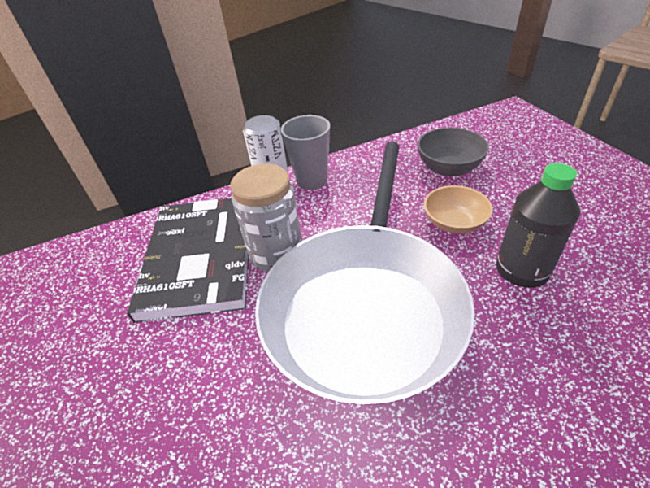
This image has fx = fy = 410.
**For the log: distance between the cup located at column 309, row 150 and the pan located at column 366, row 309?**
0.263 meters

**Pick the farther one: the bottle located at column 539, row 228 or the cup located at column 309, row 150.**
The cup

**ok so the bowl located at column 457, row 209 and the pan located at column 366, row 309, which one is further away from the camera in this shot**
The bowl

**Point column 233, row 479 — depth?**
0.375 meters

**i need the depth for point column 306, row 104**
2.556 meters

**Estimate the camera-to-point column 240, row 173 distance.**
0.499 meters

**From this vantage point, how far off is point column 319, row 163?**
0.643 meters

